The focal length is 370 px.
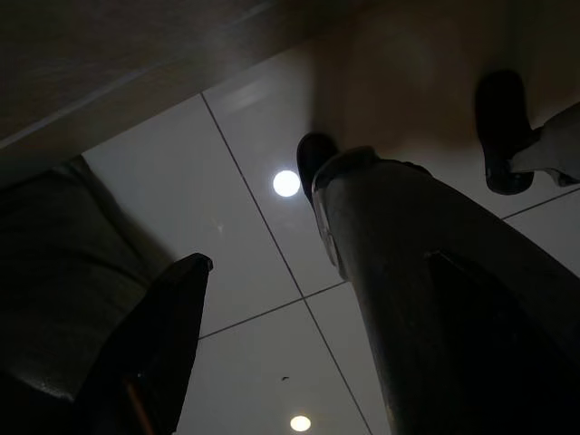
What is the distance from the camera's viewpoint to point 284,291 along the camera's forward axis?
0.680 meters

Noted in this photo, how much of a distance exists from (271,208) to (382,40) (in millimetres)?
307

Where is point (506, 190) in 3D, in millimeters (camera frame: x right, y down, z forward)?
(326, -38, 561)

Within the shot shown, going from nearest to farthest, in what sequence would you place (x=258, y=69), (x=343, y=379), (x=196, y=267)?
(x=196, y=267)
(x=258, y=69)
(x=343, y=379)

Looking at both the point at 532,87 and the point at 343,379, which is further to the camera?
the point at 343,379

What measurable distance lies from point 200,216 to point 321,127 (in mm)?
249

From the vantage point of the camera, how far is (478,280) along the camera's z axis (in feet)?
0.283

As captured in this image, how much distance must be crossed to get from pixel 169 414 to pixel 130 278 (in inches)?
22.88

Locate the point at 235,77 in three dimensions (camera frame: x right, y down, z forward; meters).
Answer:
(-0.086, -0.206, 0.550)

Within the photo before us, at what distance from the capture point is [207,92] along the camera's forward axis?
21.76 inches

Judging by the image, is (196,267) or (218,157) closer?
(196,267)

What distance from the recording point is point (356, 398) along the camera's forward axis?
779 mm

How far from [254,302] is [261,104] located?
35.4 cm

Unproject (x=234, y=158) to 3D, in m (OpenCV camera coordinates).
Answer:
(-0.094, -0.092, 0.592)

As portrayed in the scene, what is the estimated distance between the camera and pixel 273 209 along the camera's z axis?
0.623m

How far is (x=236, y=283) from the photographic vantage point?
67.3 centimetres

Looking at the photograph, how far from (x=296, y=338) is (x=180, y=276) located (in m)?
0.679

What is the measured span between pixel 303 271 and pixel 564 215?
461mm

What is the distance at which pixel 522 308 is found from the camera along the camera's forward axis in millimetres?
75

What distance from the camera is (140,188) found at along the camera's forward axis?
60.1 cm

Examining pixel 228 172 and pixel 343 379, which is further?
pixel 343 379

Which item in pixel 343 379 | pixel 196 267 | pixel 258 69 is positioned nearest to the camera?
pixel 196 267

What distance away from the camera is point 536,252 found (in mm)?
122
